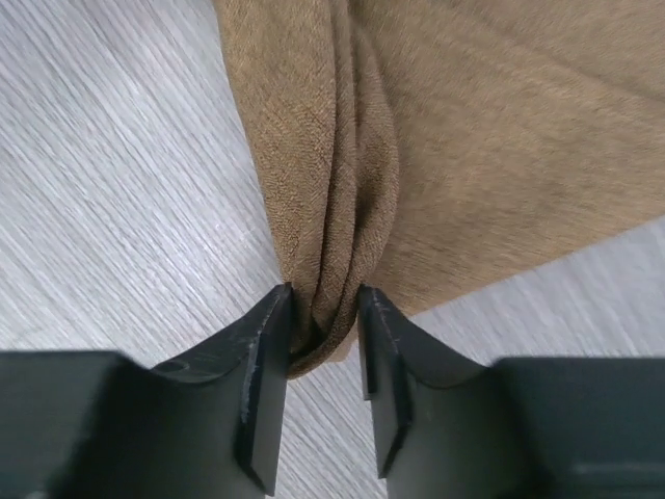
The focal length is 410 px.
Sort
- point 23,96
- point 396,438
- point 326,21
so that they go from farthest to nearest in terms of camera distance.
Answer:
point 23,96
point 326,21
point 396,438

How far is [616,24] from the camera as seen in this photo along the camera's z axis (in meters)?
0.16

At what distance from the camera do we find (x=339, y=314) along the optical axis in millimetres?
147

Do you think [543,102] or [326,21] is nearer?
[326,21]

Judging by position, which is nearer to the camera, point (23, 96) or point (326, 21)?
point (326, 21)

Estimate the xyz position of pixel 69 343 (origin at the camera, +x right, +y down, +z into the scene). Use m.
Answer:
(-0.118, 0.042, 0.179)

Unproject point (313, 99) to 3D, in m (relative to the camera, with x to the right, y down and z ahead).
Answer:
(-0.007, -0.050, 0.135)

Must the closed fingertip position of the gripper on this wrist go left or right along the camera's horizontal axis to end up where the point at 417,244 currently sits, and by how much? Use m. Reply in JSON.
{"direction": "right", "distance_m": 0.038}

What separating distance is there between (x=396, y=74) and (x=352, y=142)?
0.130 feet

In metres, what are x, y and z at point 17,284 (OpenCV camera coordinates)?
(-0.136, 0.015, 0.172)

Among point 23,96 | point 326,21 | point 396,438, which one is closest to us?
point 396,438

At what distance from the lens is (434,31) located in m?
0.16

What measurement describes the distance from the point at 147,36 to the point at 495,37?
0.14 metres

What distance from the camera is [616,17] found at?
0.16m

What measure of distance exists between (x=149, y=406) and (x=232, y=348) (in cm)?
4.6

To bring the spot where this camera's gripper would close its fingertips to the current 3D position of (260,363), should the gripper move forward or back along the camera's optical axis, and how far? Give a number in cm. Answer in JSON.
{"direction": "back", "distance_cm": 6.8}

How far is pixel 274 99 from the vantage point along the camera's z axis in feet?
0.46

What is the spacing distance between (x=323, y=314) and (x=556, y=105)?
126 millimetres

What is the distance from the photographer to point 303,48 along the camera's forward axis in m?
0.14

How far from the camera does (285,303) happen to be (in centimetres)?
12.4

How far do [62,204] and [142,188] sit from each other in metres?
0.03

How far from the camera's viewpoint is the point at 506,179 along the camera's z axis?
167 millimetres

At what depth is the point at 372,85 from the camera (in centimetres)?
14.8

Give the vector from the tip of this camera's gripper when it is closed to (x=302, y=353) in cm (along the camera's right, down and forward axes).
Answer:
(-0.9, 2.1, 0.1)

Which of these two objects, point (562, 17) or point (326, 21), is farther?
point (562, 17)

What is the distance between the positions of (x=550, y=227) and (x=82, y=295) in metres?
0.20

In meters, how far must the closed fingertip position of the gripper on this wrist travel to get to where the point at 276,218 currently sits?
0.03
